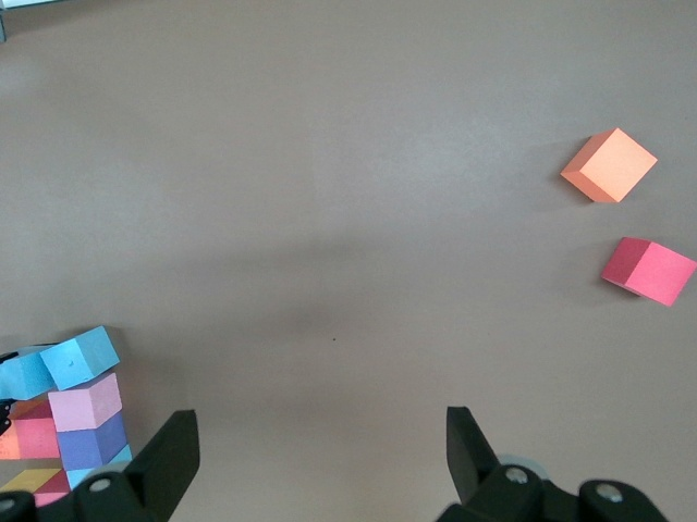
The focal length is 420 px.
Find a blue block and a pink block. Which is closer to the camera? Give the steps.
Blue block: at (83, 358), depth ≈ 57.0 cm
Pink block: at (643, 266), depth ≈ 49.9 cm
Compare the depths: 49.9 < 57.0
Answer: pink block
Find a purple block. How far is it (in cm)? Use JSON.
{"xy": [85, 448], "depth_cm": 59.5}
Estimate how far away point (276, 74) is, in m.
0.557
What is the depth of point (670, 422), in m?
0.582
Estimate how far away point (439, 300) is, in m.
0.584
